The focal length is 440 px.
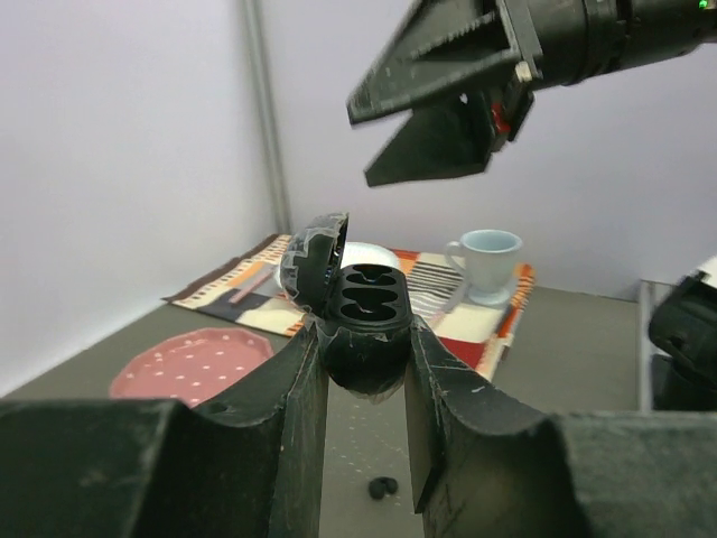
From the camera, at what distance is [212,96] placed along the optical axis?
0.802 meters

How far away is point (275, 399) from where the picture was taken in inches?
3.15

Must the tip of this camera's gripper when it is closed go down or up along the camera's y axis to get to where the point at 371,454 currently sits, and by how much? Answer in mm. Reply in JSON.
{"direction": "down", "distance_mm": 168}

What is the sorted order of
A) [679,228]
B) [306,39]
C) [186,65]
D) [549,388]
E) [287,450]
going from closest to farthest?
[287,450] → [549,388] → [679,228] → [186,65] → [306,39]

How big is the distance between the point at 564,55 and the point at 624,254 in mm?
570

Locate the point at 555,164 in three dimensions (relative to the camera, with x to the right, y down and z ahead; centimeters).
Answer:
(30.5, -16.9, 69.6)

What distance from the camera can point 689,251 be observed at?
2.166ft

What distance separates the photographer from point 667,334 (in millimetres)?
401

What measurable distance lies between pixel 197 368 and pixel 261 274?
284mm

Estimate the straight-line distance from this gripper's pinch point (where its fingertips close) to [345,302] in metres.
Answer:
0.029

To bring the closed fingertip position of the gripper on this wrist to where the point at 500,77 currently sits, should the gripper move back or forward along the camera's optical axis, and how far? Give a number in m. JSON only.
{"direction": "forward", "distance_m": 0.052}

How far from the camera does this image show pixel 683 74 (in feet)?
1.898

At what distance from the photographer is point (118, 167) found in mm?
670

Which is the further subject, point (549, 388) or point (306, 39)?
point (306, 39)

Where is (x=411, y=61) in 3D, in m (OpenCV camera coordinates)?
(0.023, -0.102, 0.212)

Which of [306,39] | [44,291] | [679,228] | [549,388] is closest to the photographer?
[549,388]

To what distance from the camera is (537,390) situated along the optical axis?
0.507m

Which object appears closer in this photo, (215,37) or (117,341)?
(117,341)

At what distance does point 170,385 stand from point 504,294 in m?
0.489

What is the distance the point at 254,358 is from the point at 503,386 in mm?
317

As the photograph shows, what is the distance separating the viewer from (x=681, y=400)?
419 mm

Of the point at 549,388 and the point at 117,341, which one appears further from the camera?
the point at 117,341

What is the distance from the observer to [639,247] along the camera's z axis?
689 mm

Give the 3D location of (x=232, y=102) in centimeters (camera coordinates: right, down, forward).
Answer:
(-25.7, -32.5, 84.8)

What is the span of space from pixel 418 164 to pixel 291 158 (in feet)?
2.280

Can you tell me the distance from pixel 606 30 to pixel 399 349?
0.224 m

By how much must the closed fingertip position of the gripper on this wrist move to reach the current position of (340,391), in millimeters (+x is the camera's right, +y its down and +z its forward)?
(-30, 128, 380)
